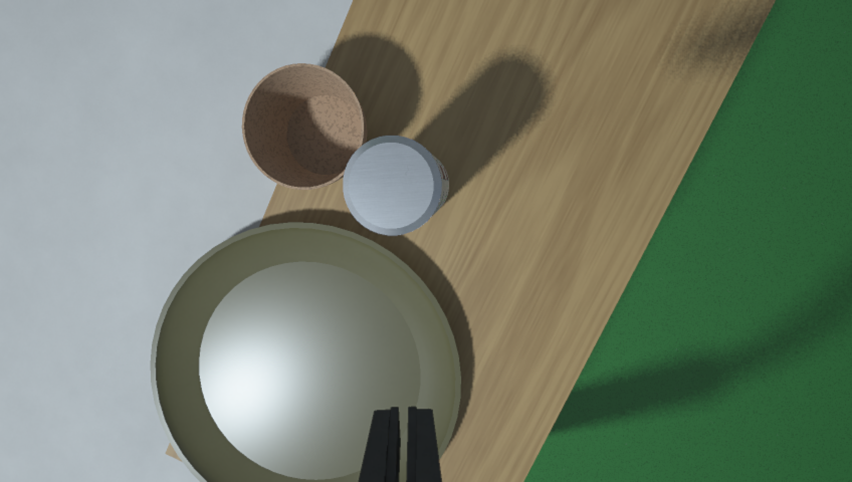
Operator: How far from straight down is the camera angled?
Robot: 8 degrees.
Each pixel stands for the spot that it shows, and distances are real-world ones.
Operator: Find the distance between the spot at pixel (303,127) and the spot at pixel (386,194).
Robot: 0.160 meters.
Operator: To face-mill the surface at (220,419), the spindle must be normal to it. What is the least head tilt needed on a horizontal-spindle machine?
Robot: 89 degrees.
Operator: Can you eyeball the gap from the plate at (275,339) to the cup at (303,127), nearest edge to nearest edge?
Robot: 0.031 meters.
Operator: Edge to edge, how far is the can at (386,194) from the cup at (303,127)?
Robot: 0.011 meters.
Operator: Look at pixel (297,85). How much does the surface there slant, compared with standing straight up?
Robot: 11 degrees.
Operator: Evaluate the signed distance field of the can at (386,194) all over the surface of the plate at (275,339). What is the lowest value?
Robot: 0.025 meters.
